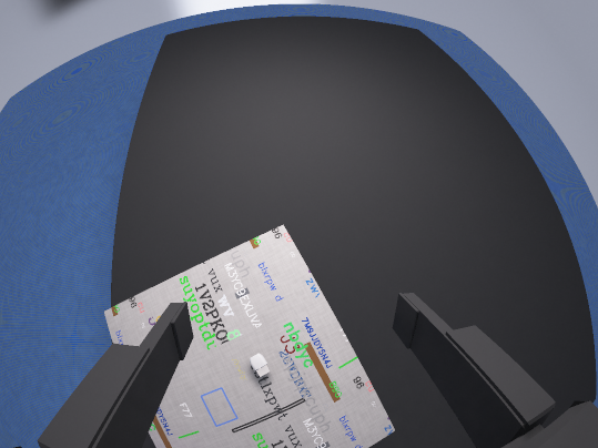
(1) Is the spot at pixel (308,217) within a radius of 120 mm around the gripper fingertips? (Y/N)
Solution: N
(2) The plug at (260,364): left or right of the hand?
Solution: left
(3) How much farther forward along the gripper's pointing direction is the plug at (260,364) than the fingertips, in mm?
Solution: approx. 154 mm
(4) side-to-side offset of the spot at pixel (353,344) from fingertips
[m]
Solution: 0.104 m to the right
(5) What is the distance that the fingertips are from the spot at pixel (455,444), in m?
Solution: approx. 0.427 m
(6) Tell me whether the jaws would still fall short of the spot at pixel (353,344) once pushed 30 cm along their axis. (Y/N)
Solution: N
